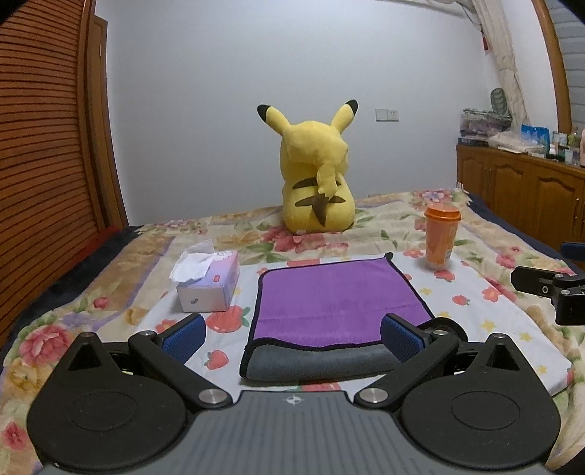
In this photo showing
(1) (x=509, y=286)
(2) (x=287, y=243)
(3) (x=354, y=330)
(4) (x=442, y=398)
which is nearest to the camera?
(4) (x=442, y=398)

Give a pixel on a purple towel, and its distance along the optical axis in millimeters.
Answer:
[338,300], 483 millimeters

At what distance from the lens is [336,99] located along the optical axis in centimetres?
162.7

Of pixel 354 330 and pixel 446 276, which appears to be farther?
pixel 446 276

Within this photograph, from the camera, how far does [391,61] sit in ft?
4.936

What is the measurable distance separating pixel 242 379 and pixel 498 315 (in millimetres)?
435

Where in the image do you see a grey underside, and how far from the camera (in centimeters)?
[322,364], 32.2 centimeters

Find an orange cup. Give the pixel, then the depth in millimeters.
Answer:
(441, 236), 518 millimeters

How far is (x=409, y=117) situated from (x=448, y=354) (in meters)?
2.051

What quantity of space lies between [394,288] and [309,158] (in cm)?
46.9

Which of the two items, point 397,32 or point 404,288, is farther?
point 397,32

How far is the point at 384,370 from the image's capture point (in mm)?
318

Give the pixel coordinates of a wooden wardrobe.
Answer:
(44, 164)

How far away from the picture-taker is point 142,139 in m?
1.624

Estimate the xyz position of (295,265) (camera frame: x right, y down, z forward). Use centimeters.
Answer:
(-0.1, 2.9, 63.5)

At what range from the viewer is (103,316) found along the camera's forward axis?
0.470 meters

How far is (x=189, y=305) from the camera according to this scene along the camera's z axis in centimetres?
47.8

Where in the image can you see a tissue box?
[210, 283]

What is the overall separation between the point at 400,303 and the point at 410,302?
0.068 ft

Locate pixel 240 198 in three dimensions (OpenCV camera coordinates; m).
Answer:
(-0.388, -0.386, 1.866)

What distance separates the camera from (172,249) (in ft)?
2.672

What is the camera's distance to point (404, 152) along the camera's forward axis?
1789 millimetres

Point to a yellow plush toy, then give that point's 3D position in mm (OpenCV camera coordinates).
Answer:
(316,183), at (65, -216, 823)
